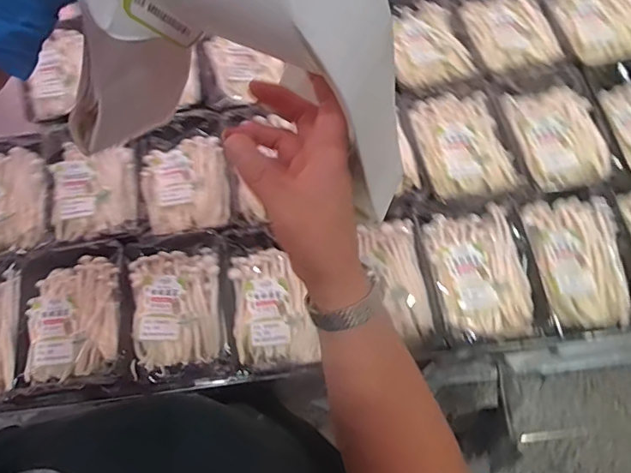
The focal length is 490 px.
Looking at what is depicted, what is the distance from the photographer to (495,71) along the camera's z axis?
68.3 centimetres

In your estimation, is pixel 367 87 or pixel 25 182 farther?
pixel 25 182

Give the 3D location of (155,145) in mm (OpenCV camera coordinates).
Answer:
(-219, -125, 668)

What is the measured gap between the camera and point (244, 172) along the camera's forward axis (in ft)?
0.949

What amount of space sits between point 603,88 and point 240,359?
23.02 inches

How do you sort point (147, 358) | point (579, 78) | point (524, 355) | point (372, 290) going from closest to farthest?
point (372, 290)
point (147, 358)
point (579, 78)
point (524, 355)

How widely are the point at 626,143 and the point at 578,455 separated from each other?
1086 mm

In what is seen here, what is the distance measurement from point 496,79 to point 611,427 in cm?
121.0

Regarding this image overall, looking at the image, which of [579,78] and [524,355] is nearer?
[579,78]

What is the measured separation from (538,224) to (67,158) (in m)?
0.607

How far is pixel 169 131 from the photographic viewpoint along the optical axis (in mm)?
666

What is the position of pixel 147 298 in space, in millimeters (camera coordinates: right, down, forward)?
(-196, 73, 569)

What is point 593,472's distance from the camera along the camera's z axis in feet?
4.524

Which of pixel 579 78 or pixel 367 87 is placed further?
pixel 579 78

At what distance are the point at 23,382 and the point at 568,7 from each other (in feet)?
2.870

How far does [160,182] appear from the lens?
0.627 m

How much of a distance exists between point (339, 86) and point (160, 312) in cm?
39.7

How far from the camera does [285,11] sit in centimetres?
21.9

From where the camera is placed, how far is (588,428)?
1415 millimetres

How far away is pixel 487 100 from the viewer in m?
0.671

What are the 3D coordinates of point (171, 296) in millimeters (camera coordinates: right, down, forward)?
(-169, 71, 570)

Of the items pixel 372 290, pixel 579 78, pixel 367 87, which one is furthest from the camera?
pixel 579 78

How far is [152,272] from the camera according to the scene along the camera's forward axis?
0.585 m
